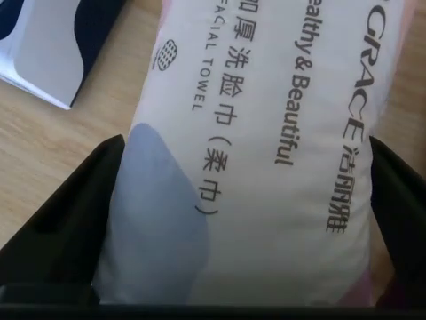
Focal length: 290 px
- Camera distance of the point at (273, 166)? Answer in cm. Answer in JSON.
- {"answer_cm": 7.9}
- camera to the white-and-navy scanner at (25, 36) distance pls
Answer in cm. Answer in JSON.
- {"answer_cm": 13.9}
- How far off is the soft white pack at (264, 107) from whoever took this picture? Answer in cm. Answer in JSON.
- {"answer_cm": 7.9}
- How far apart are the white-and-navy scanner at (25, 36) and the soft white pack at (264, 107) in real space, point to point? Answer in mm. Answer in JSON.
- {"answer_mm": 126}
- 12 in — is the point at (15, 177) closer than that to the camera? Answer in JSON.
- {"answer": true}
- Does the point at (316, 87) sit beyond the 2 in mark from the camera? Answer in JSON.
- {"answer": true}
